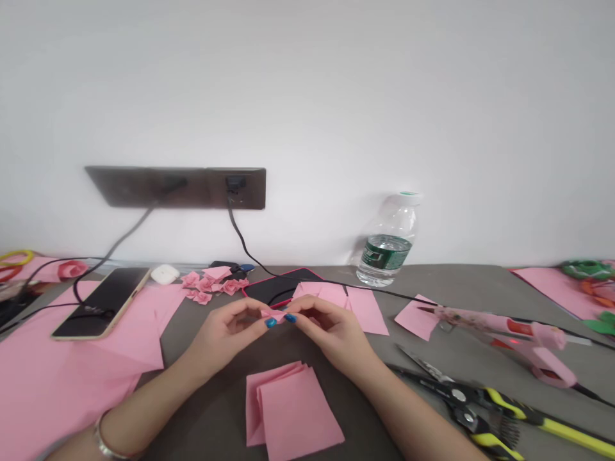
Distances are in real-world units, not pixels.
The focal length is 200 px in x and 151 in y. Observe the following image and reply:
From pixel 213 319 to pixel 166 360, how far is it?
0.105m

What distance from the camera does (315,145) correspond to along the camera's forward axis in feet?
4.159

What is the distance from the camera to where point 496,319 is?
0.973ft

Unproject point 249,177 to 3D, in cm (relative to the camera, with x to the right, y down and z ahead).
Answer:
(-8.4, -10.1, 27.5)

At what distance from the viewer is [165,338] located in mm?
241

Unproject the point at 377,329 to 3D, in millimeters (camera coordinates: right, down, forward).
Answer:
(94, 188, 317)

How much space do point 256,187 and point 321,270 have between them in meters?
0.264

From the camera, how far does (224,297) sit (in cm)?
32.6

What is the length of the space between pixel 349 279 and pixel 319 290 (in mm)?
83

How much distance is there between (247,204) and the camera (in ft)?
0.984

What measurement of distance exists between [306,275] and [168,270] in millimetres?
283

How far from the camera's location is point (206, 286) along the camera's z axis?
331 mm

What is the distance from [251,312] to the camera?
276 mm

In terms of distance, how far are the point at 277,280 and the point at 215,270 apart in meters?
0.161

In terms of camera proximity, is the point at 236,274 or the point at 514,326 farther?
the point at 236,274

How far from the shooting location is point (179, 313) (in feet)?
0.908

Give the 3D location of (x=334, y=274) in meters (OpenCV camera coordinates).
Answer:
(0.050, 0.118, 0.428)

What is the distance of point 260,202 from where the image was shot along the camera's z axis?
0.300 m

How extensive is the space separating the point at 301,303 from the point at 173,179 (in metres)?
0.280
